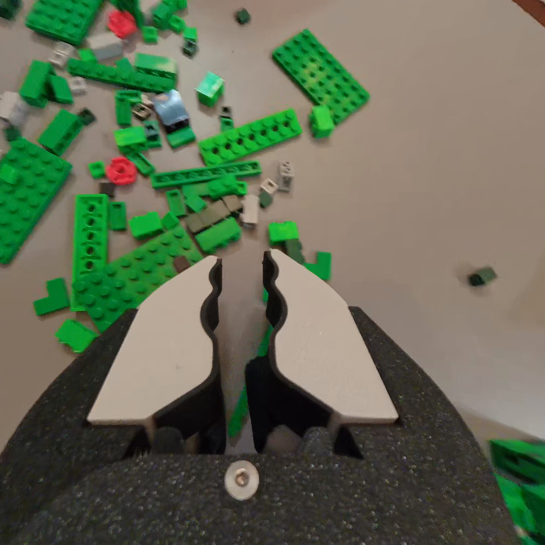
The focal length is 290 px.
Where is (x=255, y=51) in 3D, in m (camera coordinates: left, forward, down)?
(0.012, 0.196, -0.147)

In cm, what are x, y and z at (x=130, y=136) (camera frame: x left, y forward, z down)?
(8.2, 16.1, -7.8)

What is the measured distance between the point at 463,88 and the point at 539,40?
0.268 ft

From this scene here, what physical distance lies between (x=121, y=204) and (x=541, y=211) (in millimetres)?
265

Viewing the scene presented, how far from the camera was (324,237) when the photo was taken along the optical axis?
17.8cm

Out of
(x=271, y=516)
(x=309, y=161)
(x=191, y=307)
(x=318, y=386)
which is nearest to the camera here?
(x=271, y=516)

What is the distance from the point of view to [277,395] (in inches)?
2.81

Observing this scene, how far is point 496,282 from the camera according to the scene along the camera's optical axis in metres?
0.192

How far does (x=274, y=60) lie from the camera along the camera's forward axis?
197 mm

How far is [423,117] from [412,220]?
7.6cm

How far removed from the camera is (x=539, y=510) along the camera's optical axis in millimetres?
111

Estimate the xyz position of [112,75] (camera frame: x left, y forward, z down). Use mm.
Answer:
(96, 167, -117)

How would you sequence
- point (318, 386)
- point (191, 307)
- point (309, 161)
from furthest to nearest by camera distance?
point (309, 161)
point (191, 307)
point (318, 386)

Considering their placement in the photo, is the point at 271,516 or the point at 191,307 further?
the point at 191,307

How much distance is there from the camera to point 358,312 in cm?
9.5

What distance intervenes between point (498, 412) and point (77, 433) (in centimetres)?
20.9

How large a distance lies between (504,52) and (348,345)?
0.906 feet

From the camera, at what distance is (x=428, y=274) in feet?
0.607

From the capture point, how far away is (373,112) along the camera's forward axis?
202mm

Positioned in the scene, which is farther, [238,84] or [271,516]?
[238,84]

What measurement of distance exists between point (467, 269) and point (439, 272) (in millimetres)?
18

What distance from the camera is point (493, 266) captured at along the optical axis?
0.194m
